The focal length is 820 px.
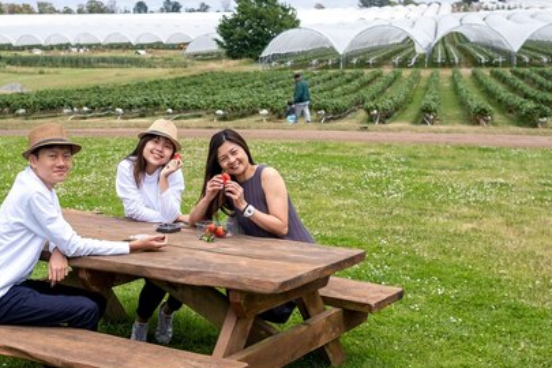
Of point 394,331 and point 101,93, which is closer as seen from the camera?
point 394,331

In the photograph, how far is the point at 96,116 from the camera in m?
24.5

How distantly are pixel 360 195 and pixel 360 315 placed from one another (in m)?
5.08

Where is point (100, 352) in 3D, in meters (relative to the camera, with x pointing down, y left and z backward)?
(0.82, 0.86, -3.97)

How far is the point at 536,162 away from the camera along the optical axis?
503 inches

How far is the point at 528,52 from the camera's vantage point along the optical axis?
52.0 metres

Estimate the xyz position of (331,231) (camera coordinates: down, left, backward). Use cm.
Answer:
(47, -56, -829)

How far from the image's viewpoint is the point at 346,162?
12676 mm

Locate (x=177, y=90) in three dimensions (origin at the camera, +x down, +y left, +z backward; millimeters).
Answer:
(-3624, 3807, -31616)

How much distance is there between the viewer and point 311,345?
15.6ft

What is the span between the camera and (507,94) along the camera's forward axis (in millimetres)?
25306

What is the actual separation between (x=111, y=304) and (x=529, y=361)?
2.84m

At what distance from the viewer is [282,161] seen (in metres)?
12.9

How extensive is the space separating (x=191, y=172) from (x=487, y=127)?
891cm

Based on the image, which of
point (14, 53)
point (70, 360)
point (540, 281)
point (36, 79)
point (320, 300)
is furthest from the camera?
point (14, 53)

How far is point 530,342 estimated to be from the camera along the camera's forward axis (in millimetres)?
5398

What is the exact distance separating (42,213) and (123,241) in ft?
1.84

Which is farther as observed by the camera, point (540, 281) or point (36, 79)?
point (36, 79)

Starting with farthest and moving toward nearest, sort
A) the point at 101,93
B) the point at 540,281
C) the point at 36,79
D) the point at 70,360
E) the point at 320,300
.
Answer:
the point at 36,79 → the point at 101,93 → the point at 540,281 → the point at 320,300 → the point at 70,360

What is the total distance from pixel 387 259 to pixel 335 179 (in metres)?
4.04

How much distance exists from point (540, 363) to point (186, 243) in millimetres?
2268

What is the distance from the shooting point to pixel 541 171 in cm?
1199

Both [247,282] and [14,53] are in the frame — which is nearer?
[247,282]
